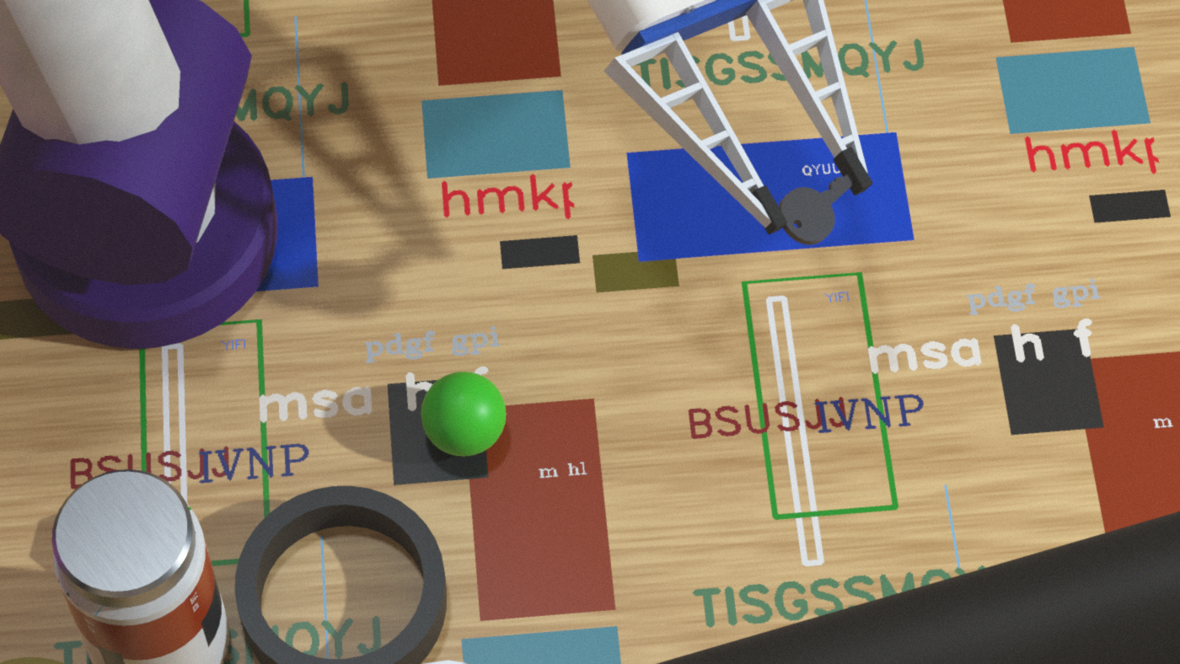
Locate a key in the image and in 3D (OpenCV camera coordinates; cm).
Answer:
(812,211), at (9.7, -5.3, 124.8)

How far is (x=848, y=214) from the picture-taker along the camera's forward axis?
1.410m

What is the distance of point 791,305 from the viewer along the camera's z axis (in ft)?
4.547

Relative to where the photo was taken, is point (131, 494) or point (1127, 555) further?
point (131, 494)

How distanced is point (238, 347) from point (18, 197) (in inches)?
5.73

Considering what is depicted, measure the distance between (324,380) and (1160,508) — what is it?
0.400m

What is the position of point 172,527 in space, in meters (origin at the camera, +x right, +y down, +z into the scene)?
(-0.175, 0.082, 1.191)

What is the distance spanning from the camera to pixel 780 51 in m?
1.273

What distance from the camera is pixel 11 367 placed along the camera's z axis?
1.369 metres

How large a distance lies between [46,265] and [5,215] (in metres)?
0.062

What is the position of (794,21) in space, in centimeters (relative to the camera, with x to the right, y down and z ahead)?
(10.5, -16.0, 146.5)

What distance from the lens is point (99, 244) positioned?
1.304 m

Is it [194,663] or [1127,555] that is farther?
[194,663]

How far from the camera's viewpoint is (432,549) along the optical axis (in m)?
1.298

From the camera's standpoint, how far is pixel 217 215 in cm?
136.9

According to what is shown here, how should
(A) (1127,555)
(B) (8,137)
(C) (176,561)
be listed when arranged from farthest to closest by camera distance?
(B) (8,137) > (C) (176,561) > (A) (1127,555)

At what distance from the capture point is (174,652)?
1.236 metres

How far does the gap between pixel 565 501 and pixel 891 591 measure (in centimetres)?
15.7
